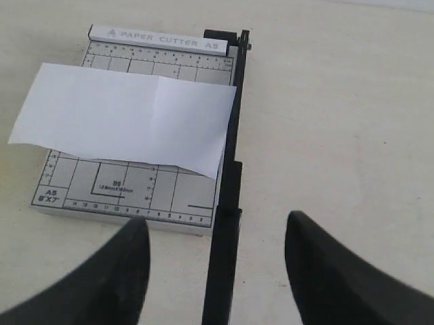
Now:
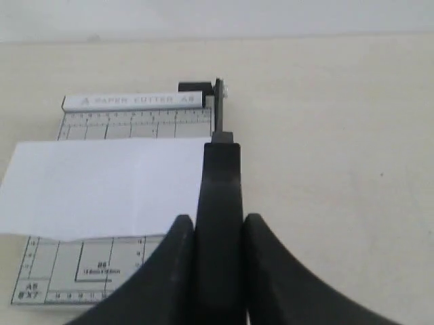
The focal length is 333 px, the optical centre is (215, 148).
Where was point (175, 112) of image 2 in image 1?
[198, 56]
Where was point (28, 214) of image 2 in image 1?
[51, 130]
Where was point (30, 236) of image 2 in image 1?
[51, 149]
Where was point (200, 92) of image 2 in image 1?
[225, 41]
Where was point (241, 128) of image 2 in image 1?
[259, 82]
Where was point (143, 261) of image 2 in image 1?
[154, 185]
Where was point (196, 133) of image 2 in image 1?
[215, 80]
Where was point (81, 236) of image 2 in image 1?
[99, 156]
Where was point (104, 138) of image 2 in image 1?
[127, 71]
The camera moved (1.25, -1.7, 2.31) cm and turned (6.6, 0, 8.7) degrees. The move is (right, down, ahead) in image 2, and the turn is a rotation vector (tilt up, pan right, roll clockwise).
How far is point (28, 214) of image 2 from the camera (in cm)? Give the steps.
Same point in image 1: (51, 130)
Lens distortion: small
Corrected for the turn = (51, 130) rotated by (-6.6, 0, -8.7) degrees = (52, 193)
Parallax in x = 52 - 28 = 24 px
Pixels from centre = 52 - 215 = -163 px
Depth = (focal length * move right - pixels from centre * move ahead) / parallax = (333 * 1.25 - (-163) * 2.31) / 24 = (416.25 - (-376.53)) / 24 = 792.78 / 24 = 33.0 cm
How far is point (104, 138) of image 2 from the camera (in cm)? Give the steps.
Same point in image 1: (127, 71)
Lens distortion: small
Corrected for the turn = (127, 71) rotated by (-6.6, 0, -8.7) degrees = (121, 124)
Parallax in x = 121 - 104 = 17 px
Pixels from centre = 121 - 215 = -94 px
Depth = (focal length * move right - pixels from centre * move ahead) / parallax = (333 * 1.25 - (-94) * 2.31) / 17 = (416.25 - (-217.14)) / 17 = 633.39 / 17 = 37.3 cm
